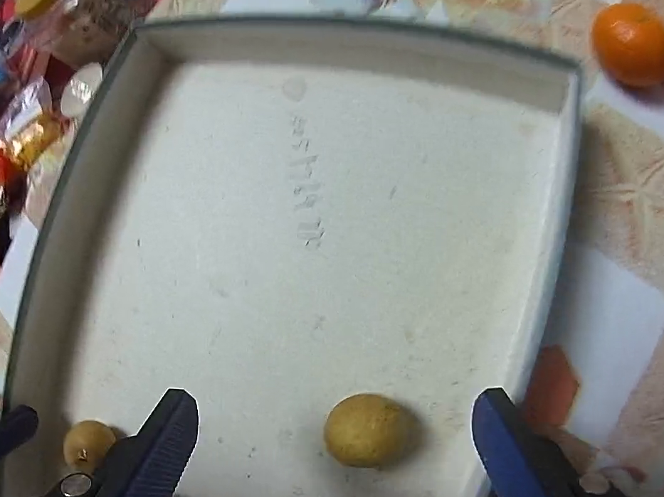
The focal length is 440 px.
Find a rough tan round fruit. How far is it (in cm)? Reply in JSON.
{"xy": [366, 426], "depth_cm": 13.1}
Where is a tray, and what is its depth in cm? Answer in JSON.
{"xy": [294, 215], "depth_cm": 17.2}
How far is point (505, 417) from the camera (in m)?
0.097
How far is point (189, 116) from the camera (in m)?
0.196
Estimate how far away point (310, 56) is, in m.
0.176
